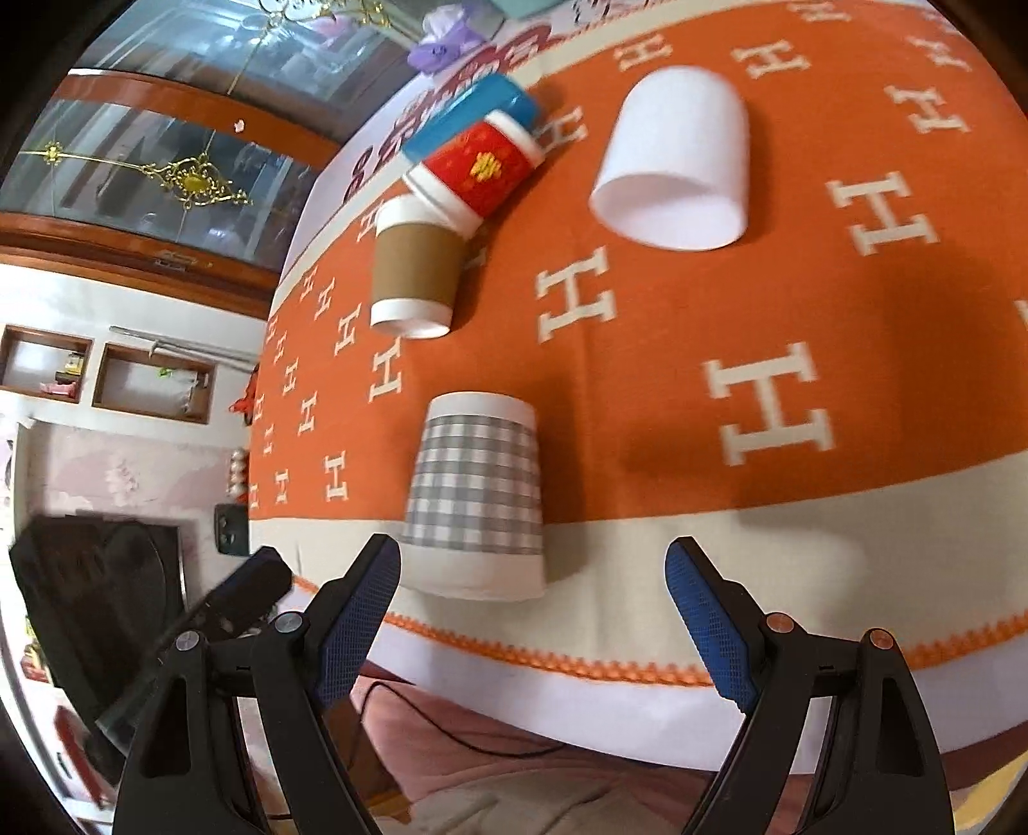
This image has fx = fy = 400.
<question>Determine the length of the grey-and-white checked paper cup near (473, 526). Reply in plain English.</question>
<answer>It comes to about 8.7cm.</answer>
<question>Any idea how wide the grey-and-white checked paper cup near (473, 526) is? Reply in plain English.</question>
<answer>Maybe 5.7cm.</answer>
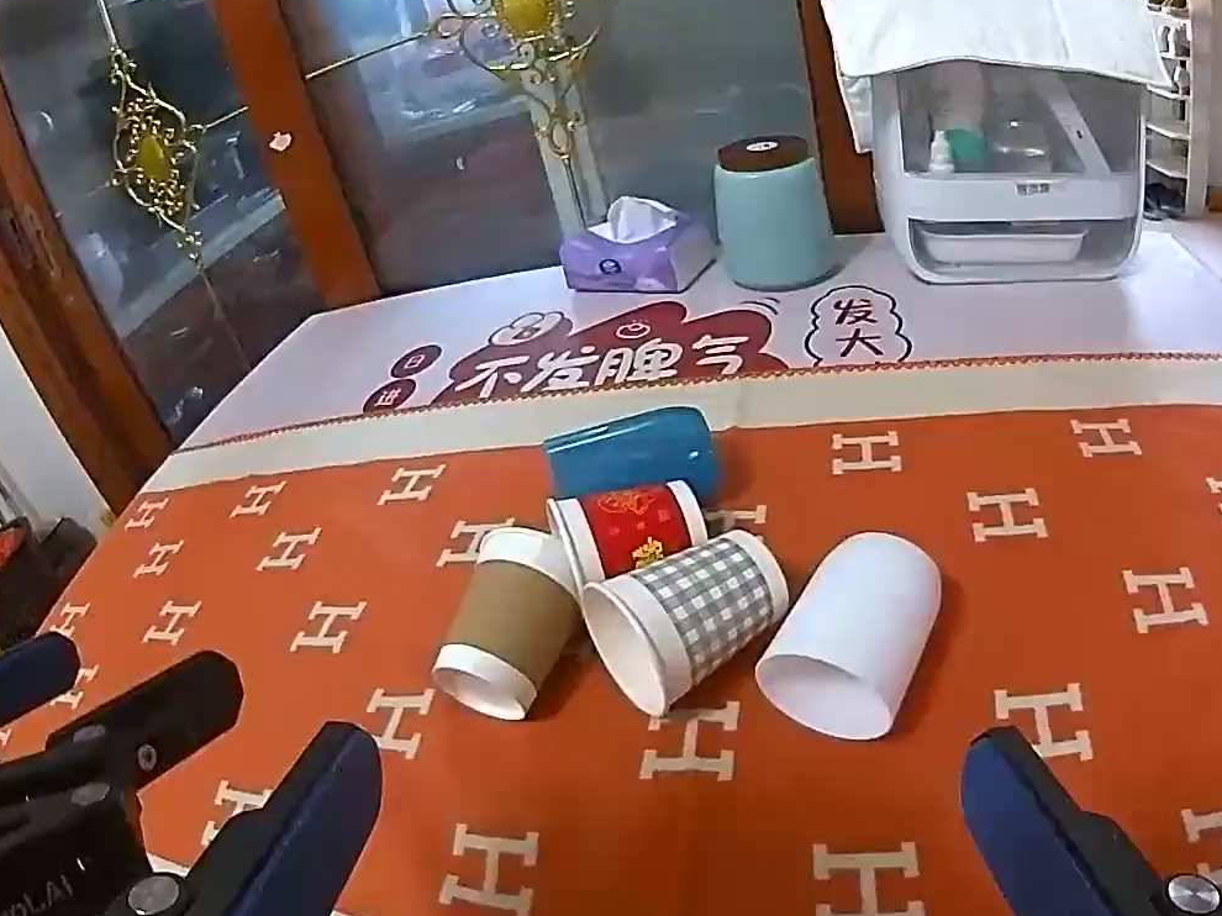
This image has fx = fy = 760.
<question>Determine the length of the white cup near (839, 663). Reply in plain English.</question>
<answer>It comes to about 10.3cm.</answer>
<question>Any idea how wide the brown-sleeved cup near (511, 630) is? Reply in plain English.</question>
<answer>Maybe 5.8cm.</answer>
